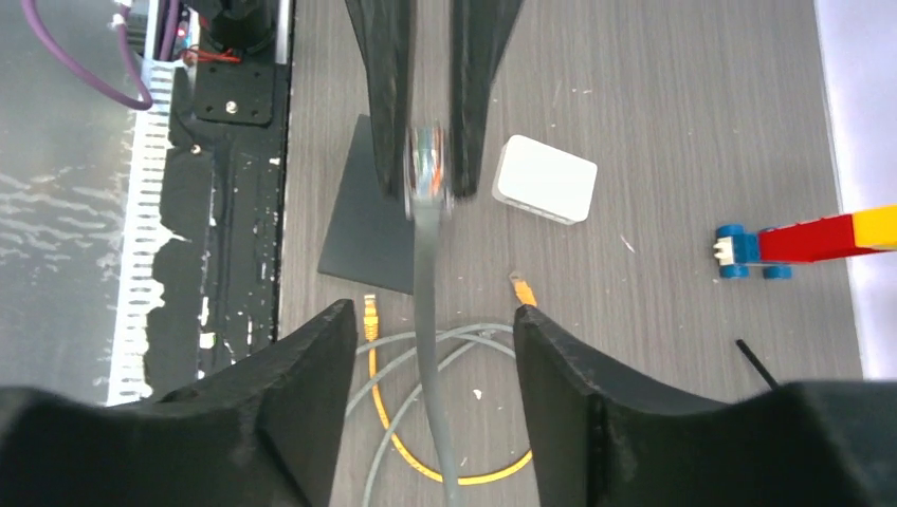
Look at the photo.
Input: Does the small white rounded-corner plastic box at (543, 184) lie closer than 200 millimetres to the tips of the claw?
Output: no
